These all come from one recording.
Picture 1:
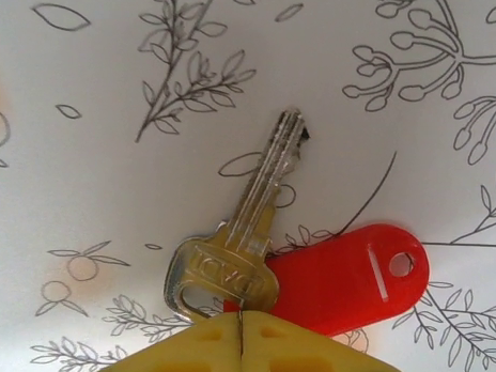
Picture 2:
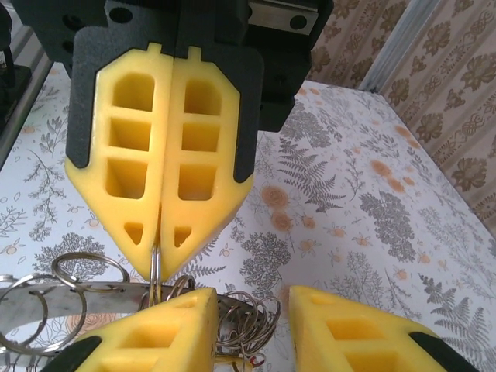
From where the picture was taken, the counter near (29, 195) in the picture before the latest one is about 0.087 m away.
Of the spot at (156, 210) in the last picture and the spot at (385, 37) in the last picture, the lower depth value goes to the spot at (156, 210) in the last picture.
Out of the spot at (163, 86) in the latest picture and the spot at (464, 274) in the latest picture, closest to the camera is the spot at (163, 86) in the latest picture.
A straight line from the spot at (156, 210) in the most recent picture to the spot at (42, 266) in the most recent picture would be 0.263 m long.
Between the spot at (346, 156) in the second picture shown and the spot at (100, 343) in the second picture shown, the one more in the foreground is the spot at (100, 343) in the second picture shown.
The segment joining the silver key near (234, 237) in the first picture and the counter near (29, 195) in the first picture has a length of 0.045 m.
